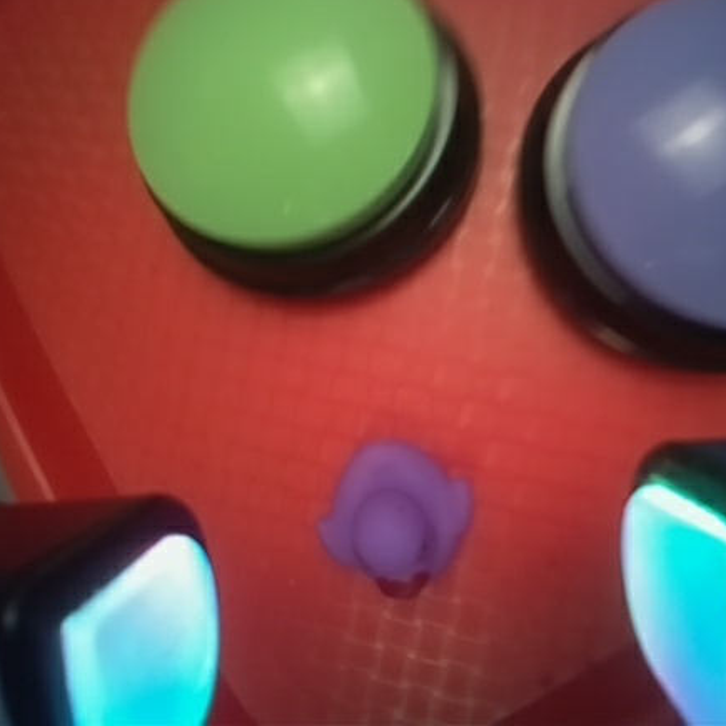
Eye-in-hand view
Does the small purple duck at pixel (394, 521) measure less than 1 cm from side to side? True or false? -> False
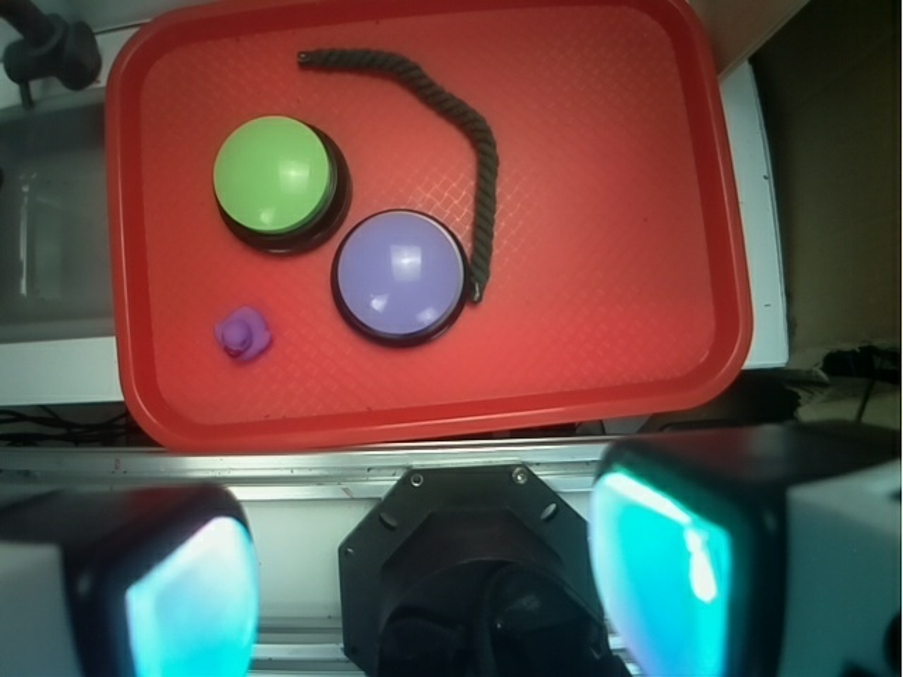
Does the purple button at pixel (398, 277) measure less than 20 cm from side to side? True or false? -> True
